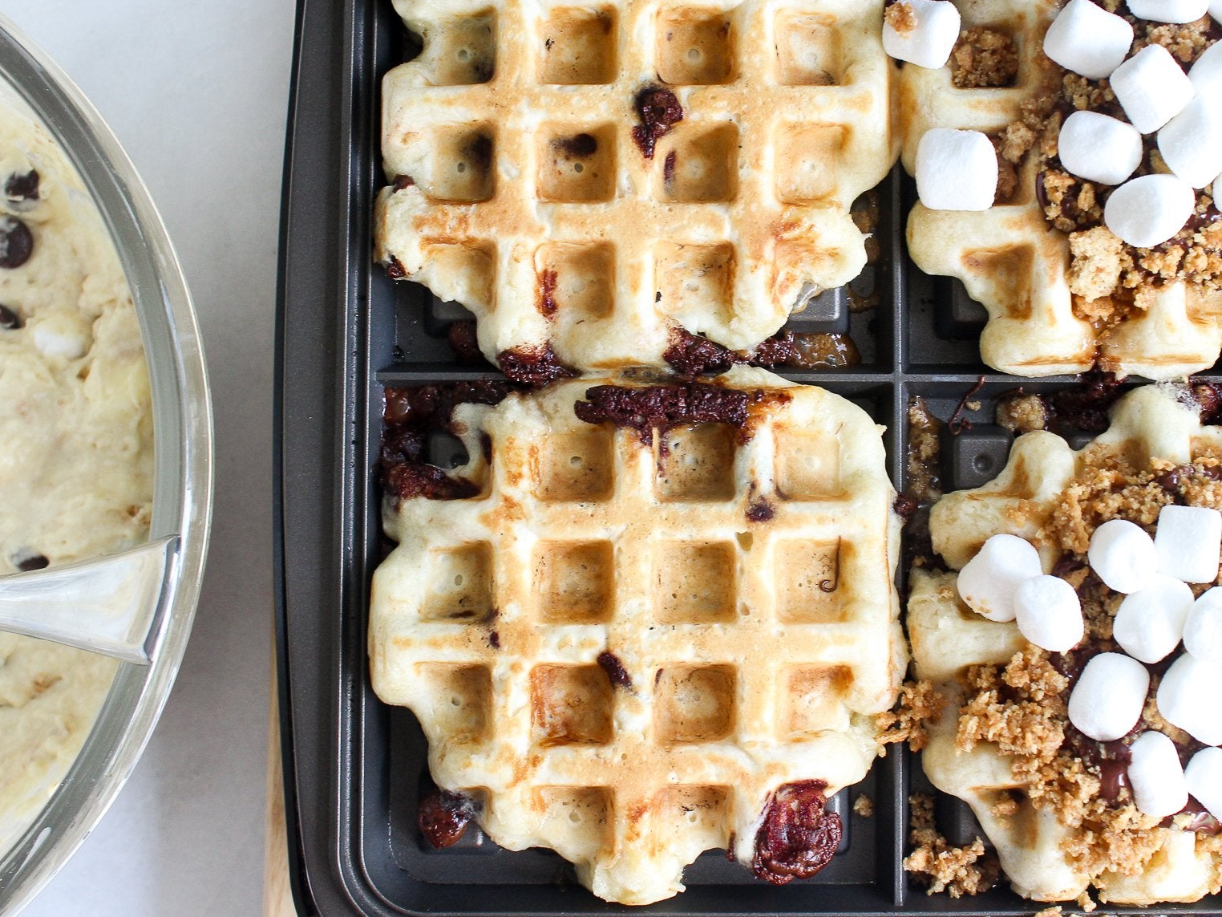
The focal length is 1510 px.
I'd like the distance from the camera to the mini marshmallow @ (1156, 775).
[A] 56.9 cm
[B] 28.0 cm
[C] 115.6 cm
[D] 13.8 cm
B
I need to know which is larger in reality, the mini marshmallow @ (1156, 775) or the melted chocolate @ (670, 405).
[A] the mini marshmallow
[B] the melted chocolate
B
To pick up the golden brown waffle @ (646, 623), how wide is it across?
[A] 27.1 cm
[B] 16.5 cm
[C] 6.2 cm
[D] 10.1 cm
D
